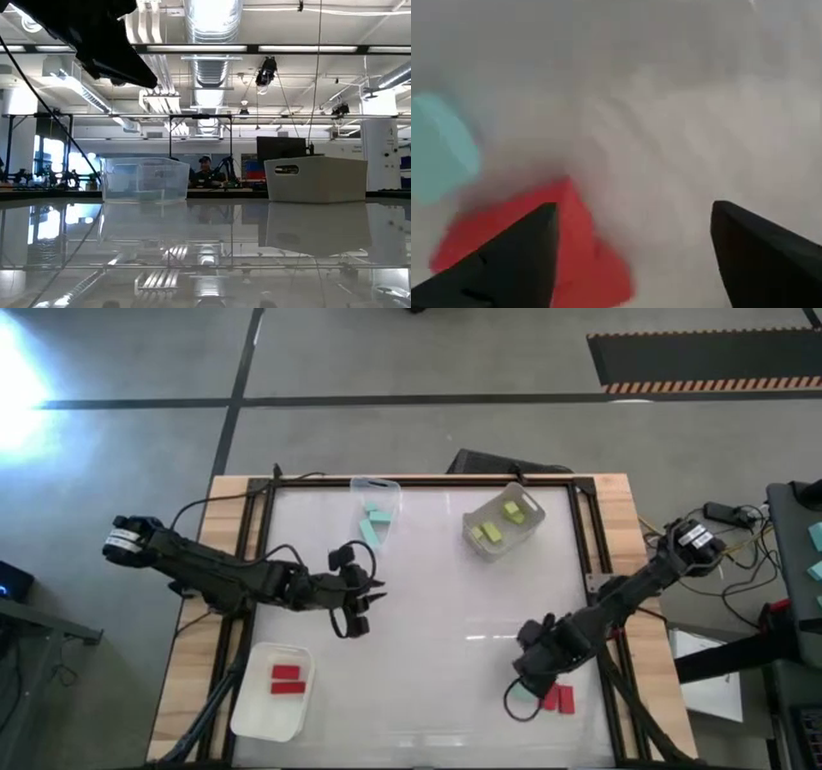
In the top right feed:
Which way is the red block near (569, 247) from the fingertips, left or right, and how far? left: 2.6 centimeters
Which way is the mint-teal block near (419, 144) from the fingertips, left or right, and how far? left: 9.3 centimeters
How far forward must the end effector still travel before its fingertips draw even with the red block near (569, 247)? 4.2 centimeters
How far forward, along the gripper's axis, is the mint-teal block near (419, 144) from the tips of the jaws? 6.5 centimeters
